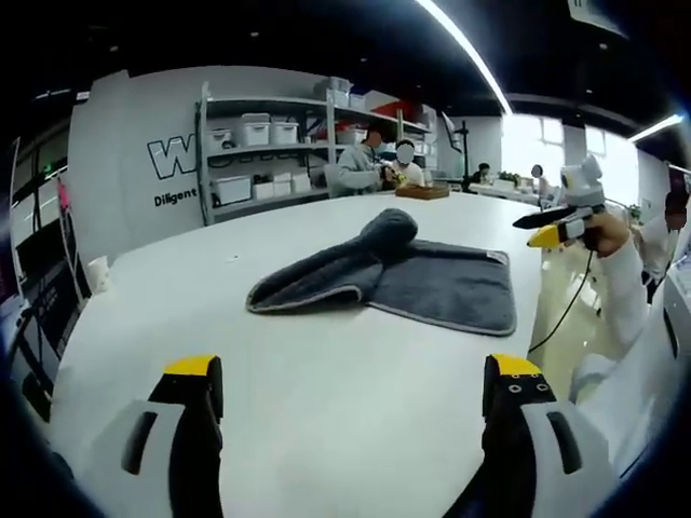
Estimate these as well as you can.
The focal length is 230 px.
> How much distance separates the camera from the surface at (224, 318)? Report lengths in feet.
1.0 ft
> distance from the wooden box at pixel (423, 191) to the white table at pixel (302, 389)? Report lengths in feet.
4.5 ft
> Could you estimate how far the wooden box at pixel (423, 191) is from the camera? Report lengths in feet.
4.4 ft
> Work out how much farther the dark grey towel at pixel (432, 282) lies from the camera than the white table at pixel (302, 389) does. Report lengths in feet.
0.5 ft
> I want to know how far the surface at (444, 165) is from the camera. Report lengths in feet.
16.7 ft
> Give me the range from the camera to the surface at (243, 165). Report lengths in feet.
8.0 ft
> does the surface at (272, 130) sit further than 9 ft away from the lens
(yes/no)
No
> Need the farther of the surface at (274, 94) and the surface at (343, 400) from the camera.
The surface at (274, 94)
